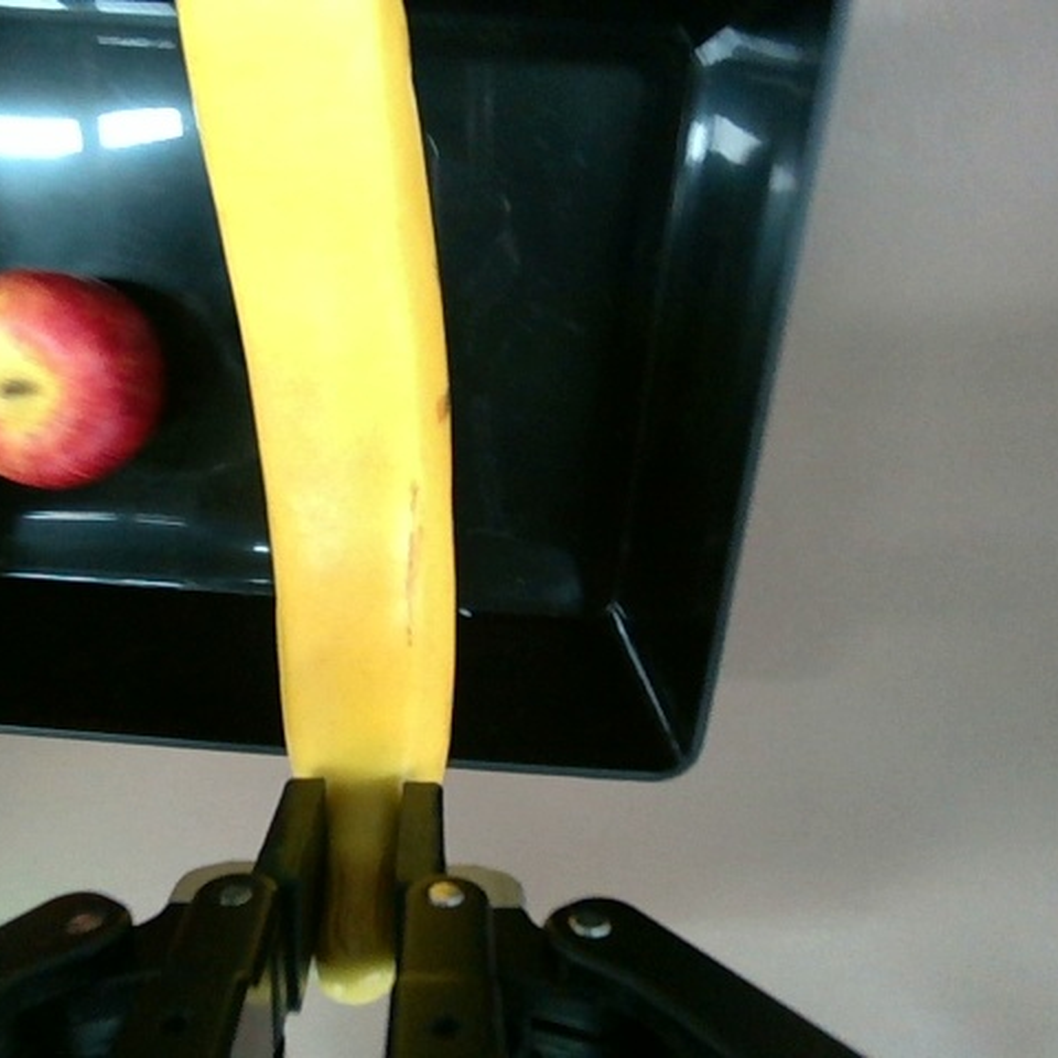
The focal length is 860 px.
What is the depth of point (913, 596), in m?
0.36
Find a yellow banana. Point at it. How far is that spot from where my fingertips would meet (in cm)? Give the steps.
Where the fingertips would meet: at (361, 861), depth ≈ 16.4 cm
Yellow banana: at (303, 87), depth ≈ 11.8 cm
Forward = object depth − fingertip depth = 11.8 − 16.4 = -4.6 cm
Right of the fingertips ≈ -0.5 cm
Down from the fingertips ≈ -12.5 cm
Distance = √(forward² + right² + down²) = √((-4.6)² + (-0.5)² + (-12.5)²) = 13.3 cm
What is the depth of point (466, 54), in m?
0.29
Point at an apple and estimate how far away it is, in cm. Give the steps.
Location: (42, 362)
Edges: (23, 484), (58, 273)
Apparent size = √((58 − 23)² + (484 − 273)²) = 214 px
Real size ≈ 7.0 cm
Distance = focal length × real size ÷ apparent size = 860 × 7.0 ÷ 214 = 28.1 cm
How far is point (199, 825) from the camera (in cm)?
41.3
